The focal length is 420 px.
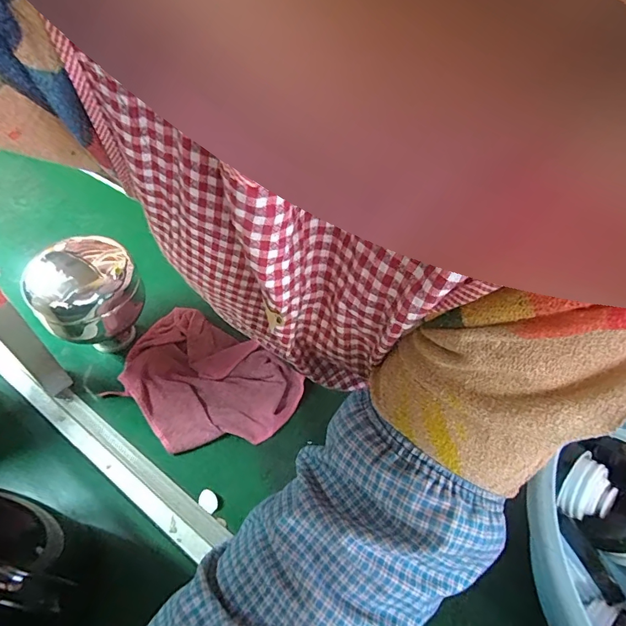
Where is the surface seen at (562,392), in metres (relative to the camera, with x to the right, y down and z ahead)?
(0.117, 0.037, 0.198)

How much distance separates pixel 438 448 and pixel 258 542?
12.7cm

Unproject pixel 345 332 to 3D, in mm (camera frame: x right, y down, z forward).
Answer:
(21, 13, 278)

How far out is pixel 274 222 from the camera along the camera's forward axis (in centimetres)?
20.5

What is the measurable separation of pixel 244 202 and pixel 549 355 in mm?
155

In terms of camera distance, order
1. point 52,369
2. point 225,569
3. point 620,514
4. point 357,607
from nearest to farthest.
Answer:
1. point 357,607
2. point 225,569
3. point 620,514
4. point 52,369

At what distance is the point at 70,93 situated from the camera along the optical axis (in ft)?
0.731

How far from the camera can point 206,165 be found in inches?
9.18

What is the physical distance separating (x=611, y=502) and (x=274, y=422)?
358 mm

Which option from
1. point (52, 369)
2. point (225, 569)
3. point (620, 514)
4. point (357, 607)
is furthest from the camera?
point (52, 369)

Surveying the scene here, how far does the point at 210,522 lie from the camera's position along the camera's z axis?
17.57 inches

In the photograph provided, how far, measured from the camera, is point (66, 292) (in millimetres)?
497

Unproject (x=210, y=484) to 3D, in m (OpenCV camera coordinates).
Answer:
(-0.115, 0.192, 0.471)

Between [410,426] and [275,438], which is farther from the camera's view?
[275,438]

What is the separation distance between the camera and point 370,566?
0.226 meters

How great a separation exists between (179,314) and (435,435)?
481 mm

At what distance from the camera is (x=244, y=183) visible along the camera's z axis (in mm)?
184

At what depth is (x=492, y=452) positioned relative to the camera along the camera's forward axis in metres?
0.212

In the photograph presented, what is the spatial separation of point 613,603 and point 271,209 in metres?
0.431

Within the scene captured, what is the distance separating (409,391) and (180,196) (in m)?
0.179

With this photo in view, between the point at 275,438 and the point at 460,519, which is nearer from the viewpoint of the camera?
the point at 460,519

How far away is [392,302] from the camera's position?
227 mm

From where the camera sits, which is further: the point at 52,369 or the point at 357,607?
the point at 52,369
